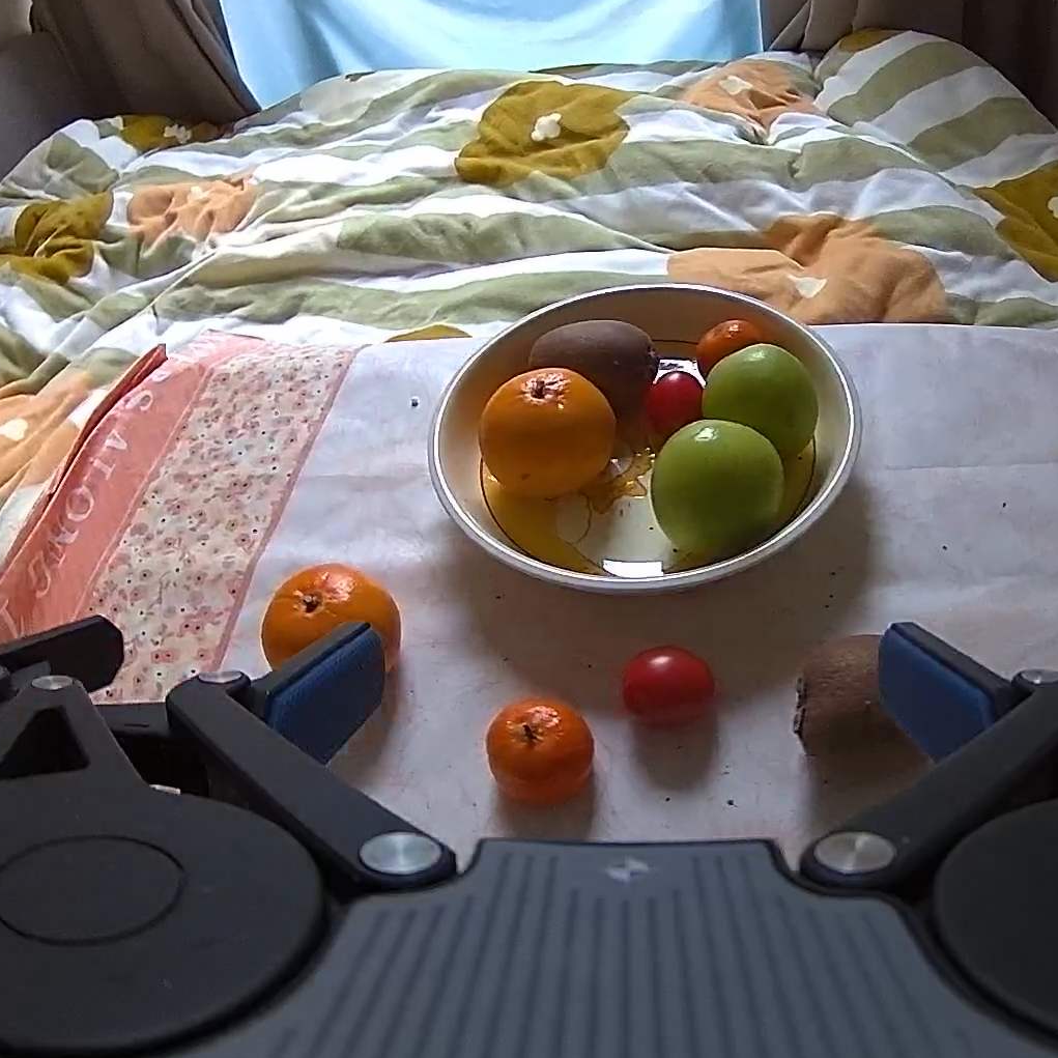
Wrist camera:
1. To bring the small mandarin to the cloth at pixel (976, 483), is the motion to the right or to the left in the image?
right
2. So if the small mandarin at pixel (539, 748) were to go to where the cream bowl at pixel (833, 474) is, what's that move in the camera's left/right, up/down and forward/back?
right: 11.8 centimetres / up: 9.2 centimetres / forward: 7.1 centimetres
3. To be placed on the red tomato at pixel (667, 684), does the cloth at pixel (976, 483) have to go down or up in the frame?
down
